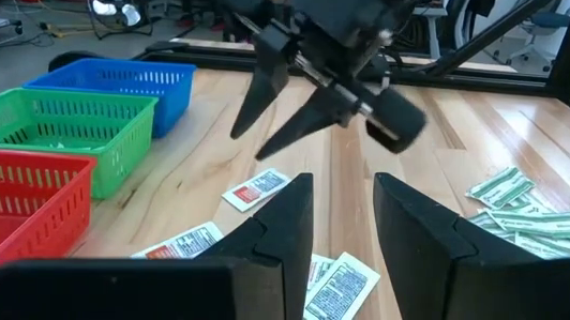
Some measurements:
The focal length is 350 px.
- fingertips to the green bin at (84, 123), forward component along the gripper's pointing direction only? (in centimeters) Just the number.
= 25.1
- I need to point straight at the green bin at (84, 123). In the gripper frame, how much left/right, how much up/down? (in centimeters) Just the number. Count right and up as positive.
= -25.7, -6.3
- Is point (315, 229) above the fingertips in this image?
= no
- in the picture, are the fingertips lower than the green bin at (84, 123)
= yes
